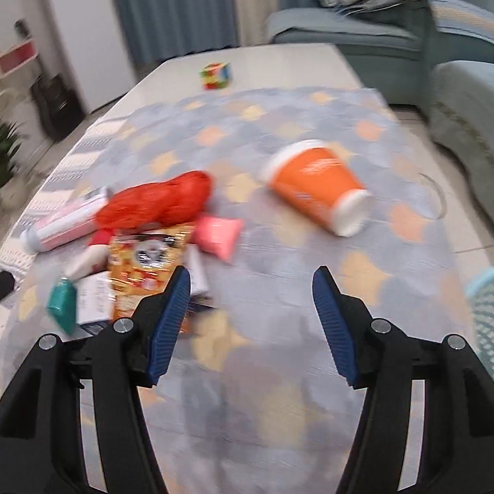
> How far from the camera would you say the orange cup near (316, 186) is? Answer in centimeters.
I'd estimate 27.4 centimeters.
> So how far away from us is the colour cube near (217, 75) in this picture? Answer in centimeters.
I'd say 61.5 centimeters.
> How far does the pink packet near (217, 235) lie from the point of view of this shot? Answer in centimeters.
Somewhere near 27.9 centimeters.
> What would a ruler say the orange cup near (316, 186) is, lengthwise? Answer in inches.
Roughly 5.2 inches.
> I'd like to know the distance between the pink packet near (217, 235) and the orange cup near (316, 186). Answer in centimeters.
Just about 11.4 centimeters.
